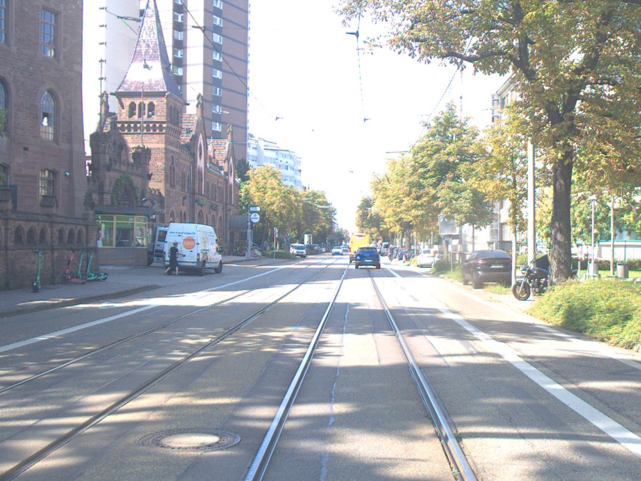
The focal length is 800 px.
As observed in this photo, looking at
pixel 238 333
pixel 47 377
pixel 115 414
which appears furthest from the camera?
pixel 238 333

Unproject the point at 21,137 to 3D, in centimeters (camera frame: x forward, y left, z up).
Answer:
(3860, 1405, 462)

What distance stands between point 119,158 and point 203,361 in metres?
45.2

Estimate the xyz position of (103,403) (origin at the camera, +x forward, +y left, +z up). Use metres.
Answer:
(7.62, 2.03, -1.46)

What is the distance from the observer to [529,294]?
2418cm

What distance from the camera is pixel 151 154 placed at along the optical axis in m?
57.3

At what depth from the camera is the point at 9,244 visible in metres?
23.9

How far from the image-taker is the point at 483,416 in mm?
6983

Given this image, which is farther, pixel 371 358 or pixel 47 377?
pixel 371 358

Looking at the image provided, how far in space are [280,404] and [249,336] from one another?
5.57 m

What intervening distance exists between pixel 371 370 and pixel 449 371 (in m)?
0.96

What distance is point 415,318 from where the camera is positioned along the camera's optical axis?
16750 millimetres

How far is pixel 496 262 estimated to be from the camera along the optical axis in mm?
32419

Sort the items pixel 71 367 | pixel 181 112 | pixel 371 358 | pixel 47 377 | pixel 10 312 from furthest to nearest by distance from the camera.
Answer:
pixel 181 112
pixel 10 312
pixel 371 358
pixel 71 367
pixel 47 377

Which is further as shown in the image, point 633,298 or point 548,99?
point 548,99

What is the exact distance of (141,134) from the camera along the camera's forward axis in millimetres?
60449

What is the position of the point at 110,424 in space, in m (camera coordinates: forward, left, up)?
(6.68, 1.72, -1.44)

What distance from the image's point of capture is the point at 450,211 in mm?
46156

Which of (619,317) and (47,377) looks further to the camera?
(619,317)

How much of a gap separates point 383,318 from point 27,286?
1345cm

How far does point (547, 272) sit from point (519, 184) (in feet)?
22.7

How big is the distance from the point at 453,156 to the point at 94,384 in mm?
41970

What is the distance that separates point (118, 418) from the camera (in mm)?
6977
